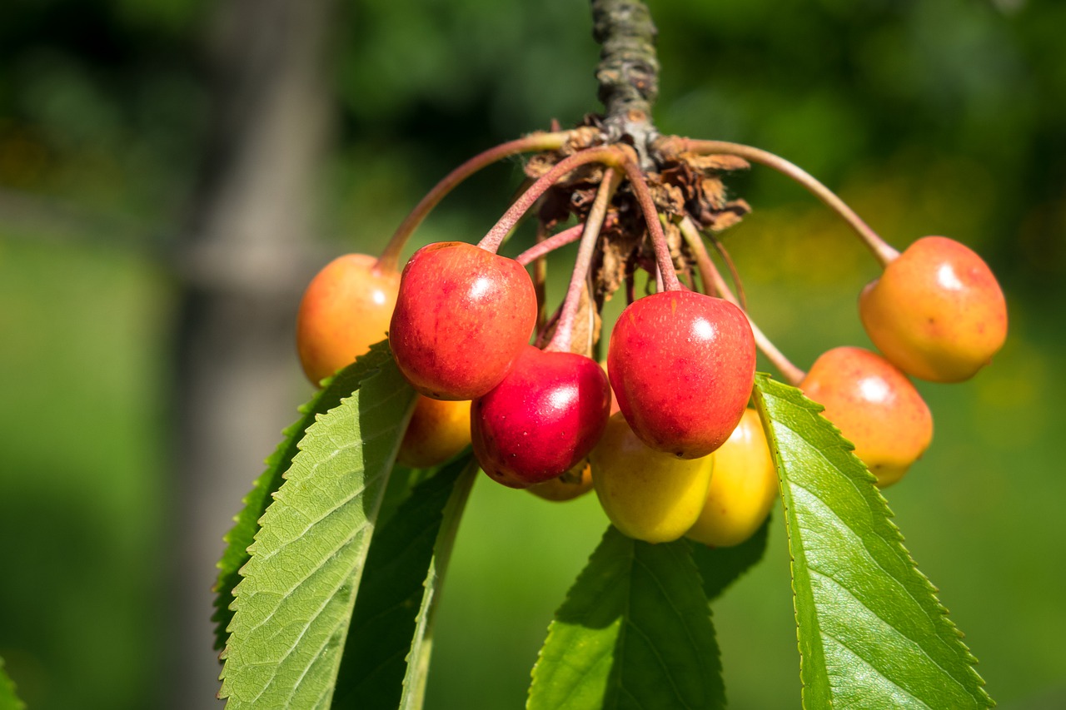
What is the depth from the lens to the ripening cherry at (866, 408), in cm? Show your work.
Opposite edges: (827, 351), (916, 461)
Physical span parallel to the image plane ≈ 2.1 cm
Span in pixels = sqrt((916 - 827)^2 + (461 - 351)^2) = 141 px
Focal length ≈ 2720 px
Distance from the camera = focal length * physical span / span in pixels = 2720 * 2.1 / 141 = 40.5 cm
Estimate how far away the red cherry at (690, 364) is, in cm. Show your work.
Opposite edges: (681, 290), (682, 458)
Physical span parallel to the image plane ≈ 2.3 cm
Span in pixels = sqrt((682 - 681)^2 + (458 - 290)^2) = 168 px
Distance from the camera = focal length * physical span / span in pixels = 2720 * 2.3 / 168 = 37.2 cm
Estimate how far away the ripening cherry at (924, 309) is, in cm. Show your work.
Opposite edges: (889, 263), (988, 362)
Physical span parallel to the image plane ≈ 2.1 cm
Span in pixels = sqrt((988 - 889)^2 + (362 - 263)^2) = 140 px
Distance from the camera = focal length * physical span / span in pixels = 2720 * 2.1 / 140 = 40.8 cm
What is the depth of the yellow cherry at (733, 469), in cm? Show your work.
Opposite edges: (756, 411), (709, 546)
Physical span parallel to the image plane ≈ 2.1 cm
Span in pixels = sqrt((756 - 709)^2 + (546 - 411)^2) = 143 px
Distance from the camera = focal length * physical span / span in pixels = 2720 * 2.1 / 143 = 39.9 cm
